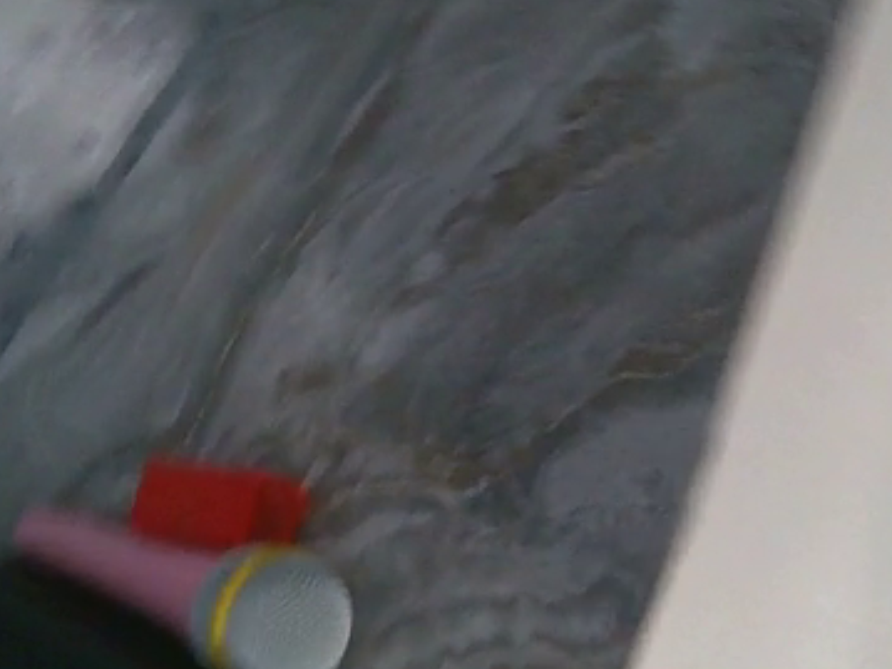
### Is the left half of the image free of the pink-handled microphone?
[a] no
[b] yes
a

### Picture a shutter sliding up over the image from the bottom. Which gets covered first: the pink-handled microphone or the small red block at (x=195, y=506)?
[a] the pink-handled microphone
[b] the small red block
a

### To tow the small red block at (x=195, y=506) toward the nearer side edge of the picture, do you pull it right?
[a] yes
[b] no
b

